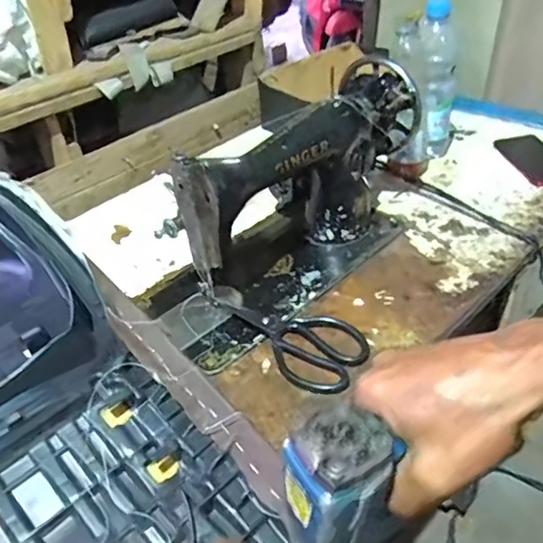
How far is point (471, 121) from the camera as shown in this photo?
0.969 metres

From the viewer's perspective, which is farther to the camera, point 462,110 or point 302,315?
point 462,110

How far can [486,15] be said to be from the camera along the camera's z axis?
3.374 ft

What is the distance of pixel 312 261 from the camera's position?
0.701 m

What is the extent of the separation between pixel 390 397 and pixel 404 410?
0.010 meters

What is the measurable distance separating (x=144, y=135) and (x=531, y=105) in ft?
2.550

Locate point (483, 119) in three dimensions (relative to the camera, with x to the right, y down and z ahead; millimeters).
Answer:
(390, -278, 964)

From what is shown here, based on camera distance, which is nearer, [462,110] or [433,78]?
[433,78]

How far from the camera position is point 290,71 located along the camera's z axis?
3.255ft

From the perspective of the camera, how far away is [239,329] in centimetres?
61.1

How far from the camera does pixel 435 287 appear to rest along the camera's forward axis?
638 millimetres

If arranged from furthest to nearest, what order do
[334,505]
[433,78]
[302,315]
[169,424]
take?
[433,78], [302,315], [169,424], [334,505]

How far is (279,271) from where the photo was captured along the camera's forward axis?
0.691m

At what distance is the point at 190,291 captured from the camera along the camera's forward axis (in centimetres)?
67.1

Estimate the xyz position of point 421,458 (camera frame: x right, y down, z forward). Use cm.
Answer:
(8.0, 10.0, 28.0)

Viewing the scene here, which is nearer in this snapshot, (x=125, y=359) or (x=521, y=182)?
(x=125, y=359)

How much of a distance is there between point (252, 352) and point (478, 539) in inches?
33.90

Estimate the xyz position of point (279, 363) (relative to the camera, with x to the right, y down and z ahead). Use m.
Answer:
(0.008, 0.098, 0.562)

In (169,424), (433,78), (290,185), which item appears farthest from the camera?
(433,78)

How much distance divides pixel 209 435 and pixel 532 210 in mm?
561

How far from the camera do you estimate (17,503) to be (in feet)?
1.329

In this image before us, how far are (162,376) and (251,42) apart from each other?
2.878ft

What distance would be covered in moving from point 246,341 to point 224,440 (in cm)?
17.7
